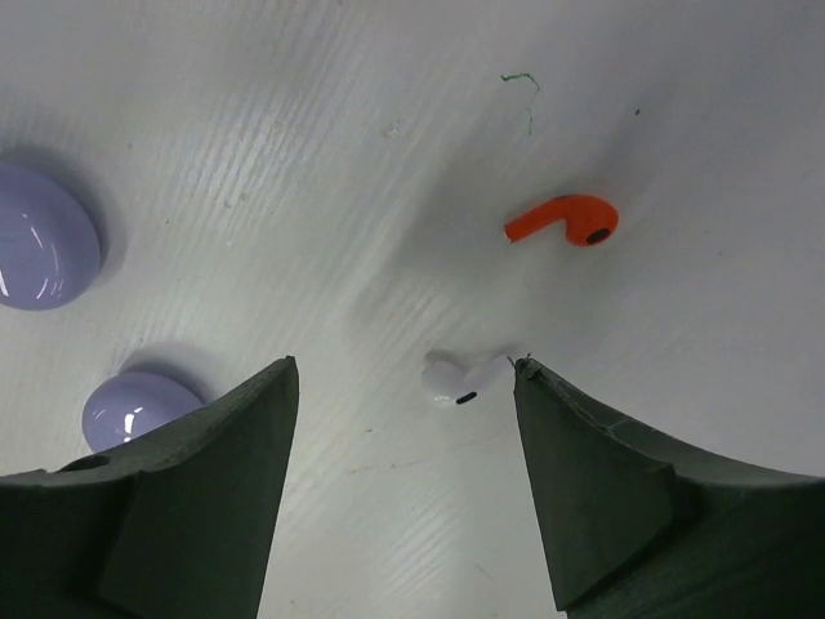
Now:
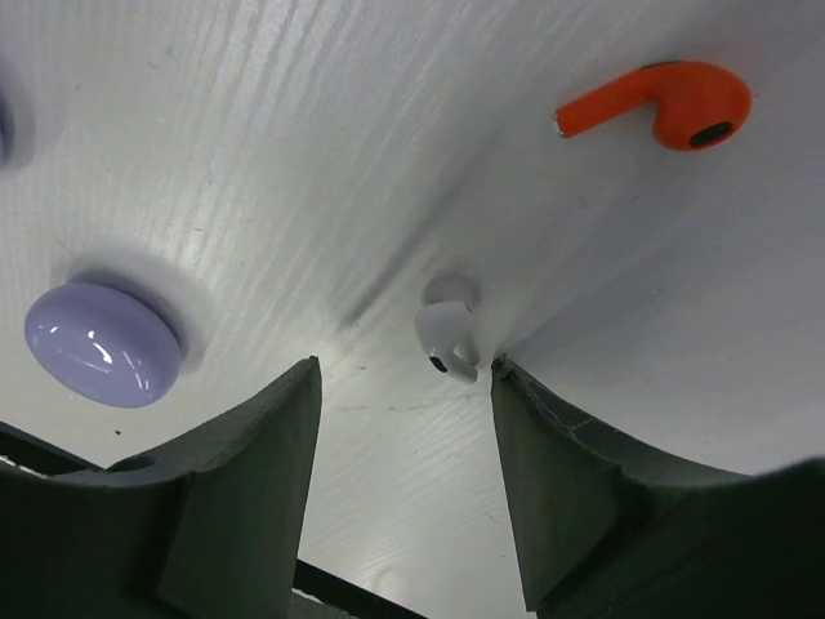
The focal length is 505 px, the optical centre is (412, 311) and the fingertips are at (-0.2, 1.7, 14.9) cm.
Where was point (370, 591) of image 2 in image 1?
out of view
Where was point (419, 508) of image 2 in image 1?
[417, 570]
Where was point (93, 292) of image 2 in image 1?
[146, 377]
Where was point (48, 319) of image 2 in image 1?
[105, 401]
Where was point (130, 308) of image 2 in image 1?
[173, 389]
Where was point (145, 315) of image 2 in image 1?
[184, 394]
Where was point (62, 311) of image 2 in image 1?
[119, 394]
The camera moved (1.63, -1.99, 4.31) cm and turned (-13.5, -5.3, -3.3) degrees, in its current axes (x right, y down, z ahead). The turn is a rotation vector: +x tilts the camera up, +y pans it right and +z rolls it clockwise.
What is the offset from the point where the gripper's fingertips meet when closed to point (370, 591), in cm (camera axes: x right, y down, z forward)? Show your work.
In image 1: out of view, so can't triangulate
Estimated depth: about 29.7 cm
Right of the camera = (x - centre x) * depth / focal length = (370 - 412) * 29.7 / 505 = -2.5 cm
Down from the camera = (y - centre y) * depth / focal length = (591 - 311) * 29.7 / 505 = 16.5 cm
Offset = (right, down, depth) - fingertips = (-2.5, 16.5, 29.7) - (-0.2, 1.7, 14.9) = (-2.3, 14.8, 14.8) cm
If I closed now, would that point be between the fingertips? no
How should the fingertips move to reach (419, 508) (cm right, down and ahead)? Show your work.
In image 1: (417, 570)
Lens distortion: small
Corrected for the turn = (417, 570) rotated by (13.5, 5.3, 3.3) degrees = (451, 435)
Disparity in y = 435 - 508 = -73 px
Pixels from centre = 435 - 311 = 124 px
Depth = (focal length * move down - pixels from centre * move ahead) / disparity = (505 * (-1.99) - 124 * 4.31) / (-73) = (-1004.95 - 534.44) / (-73) = -1539.39 / (-73) = 21.1 cm
Right of the camera = (x - centre x) * depth / focal length = (419 - 412) * 21.1 / 505 = 0.3 cm
Down from the camera = (y - centre y) * depth / focal length = (508 - 311) * 21.1 / 505 = 8.2 cm
Offset = (right, down, depth) - fingertips = (0.3, 8.2, 21.1) - (-0.2, 1.7, 14.9) = (0.5, 6.5, 6.2) cm
If I closed now, would that point be between the fingertips? no
